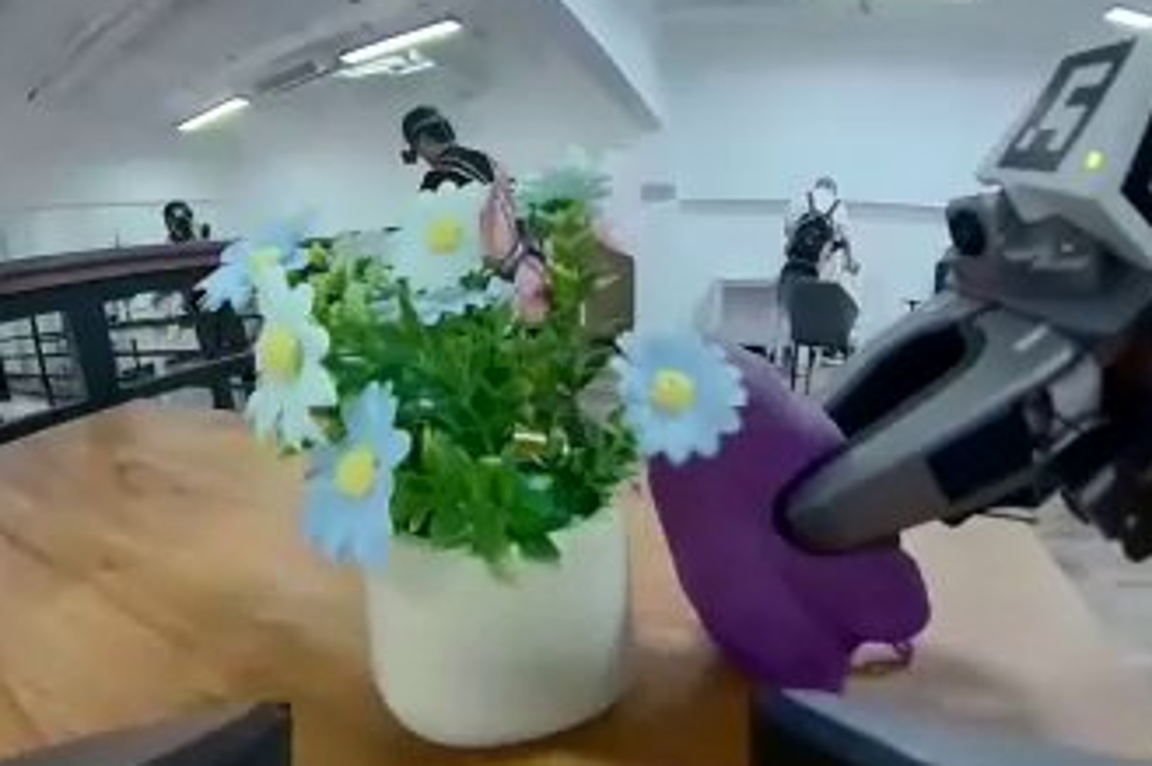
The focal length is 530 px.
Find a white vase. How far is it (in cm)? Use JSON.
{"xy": [481, 655], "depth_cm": 15.3}
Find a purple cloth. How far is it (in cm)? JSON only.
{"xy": [786, 613], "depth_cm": 16.4}
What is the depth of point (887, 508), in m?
0.13
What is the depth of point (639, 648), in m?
0.21
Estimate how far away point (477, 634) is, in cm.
15.1
